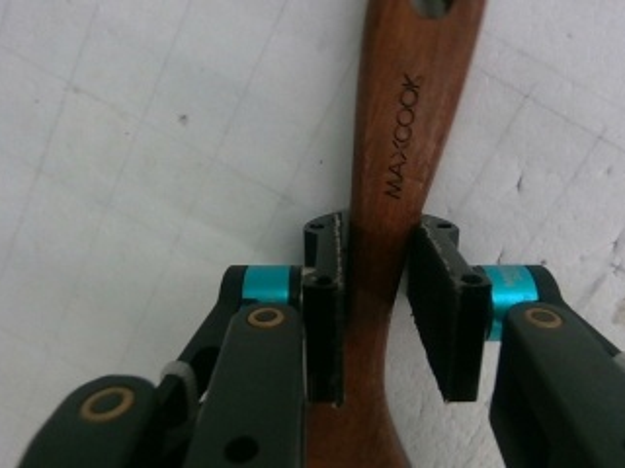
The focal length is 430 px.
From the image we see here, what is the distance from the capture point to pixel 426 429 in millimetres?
115

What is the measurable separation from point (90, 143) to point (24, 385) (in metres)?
0.072

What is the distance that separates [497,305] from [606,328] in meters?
0.055

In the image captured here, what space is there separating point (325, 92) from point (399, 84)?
2.6 cm

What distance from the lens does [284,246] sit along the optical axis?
0.107 meters

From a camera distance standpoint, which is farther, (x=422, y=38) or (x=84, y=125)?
(x=84, y=125)

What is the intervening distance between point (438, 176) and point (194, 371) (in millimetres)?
68

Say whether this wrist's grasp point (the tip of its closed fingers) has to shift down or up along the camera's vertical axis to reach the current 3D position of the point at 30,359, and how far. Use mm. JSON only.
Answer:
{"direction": "down", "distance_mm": 28}

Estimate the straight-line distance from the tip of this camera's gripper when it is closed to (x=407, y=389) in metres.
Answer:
0.037

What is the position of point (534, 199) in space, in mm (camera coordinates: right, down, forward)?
(53, -8, 98)

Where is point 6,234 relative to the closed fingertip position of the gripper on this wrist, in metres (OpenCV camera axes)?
(-0.093, -0.006, 0.001)

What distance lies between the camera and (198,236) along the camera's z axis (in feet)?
0.357

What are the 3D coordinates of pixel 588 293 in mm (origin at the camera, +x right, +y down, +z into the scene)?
(69, 15, 101)

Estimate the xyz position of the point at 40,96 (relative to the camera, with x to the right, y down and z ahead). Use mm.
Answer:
(-65, -33, 104)

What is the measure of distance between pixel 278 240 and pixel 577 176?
0.073 metres

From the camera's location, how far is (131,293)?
0.114 metres

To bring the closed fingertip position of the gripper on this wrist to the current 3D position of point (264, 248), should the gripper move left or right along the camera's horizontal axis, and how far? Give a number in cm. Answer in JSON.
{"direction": "left", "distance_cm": 2.6}

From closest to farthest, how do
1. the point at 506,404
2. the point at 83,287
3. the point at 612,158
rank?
the point at 506,404, the point at 612,158, the point at 83,287

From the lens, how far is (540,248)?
10.1 centimetres

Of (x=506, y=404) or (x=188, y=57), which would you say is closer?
(x=506, y=404)

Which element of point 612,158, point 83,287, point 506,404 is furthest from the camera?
point 83,287

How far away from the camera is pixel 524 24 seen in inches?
3.56

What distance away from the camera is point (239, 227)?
0.351ft

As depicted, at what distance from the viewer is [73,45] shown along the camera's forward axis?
0.100m

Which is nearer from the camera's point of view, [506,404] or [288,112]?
[506,404]

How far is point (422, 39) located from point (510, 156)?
0.039 meters

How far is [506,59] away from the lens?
92mm
